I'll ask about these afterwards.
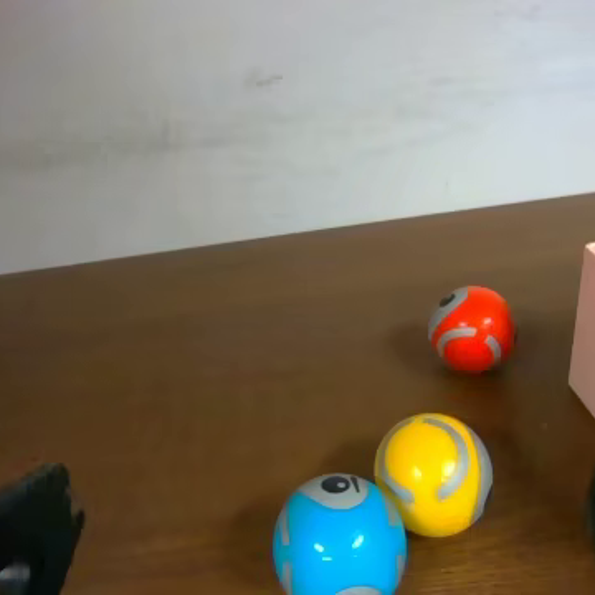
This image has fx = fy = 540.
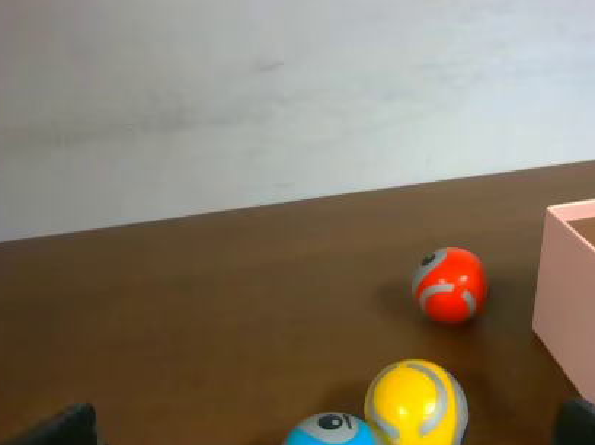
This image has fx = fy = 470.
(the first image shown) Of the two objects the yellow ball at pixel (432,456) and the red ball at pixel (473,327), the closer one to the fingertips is the yellow ball.
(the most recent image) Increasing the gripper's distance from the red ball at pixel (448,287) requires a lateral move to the left.
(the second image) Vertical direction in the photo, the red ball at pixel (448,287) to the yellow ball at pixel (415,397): down.
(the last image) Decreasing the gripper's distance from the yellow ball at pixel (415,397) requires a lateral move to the right.
